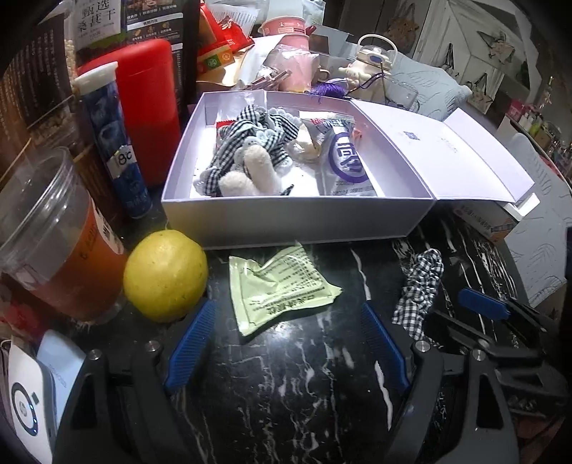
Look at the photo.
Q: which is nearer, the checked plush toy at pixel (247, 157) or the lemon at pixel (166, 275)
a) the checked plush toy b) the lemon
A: b) the lemon
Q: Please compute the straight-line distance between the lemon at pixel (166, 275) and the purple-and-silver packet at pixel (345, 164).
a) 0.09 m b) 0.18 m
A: b) 0.18 m
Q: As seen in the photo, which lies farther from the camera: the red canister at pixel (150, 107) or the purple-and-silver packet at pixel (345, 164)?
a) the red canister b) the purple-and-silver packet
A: b) the purple-and-silver packet
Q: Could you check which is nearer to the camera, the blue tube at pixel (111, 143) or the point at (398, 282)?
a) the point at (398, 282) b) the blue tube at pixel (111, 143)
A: b) the blue tube at pixel (111, 143)
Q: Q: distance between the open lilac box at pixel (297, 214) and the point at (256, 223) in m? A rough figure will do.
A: 0.03 m
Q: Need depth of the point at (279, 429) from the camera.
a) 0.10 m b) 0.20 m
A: a) 0.10 m
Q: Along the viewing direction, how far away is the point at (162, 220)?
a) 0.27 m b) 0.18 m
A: b) 0.18 m
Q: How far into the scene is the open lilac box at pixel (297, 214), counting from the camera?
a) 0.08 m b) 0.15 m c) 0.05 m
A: b) 0.15 m
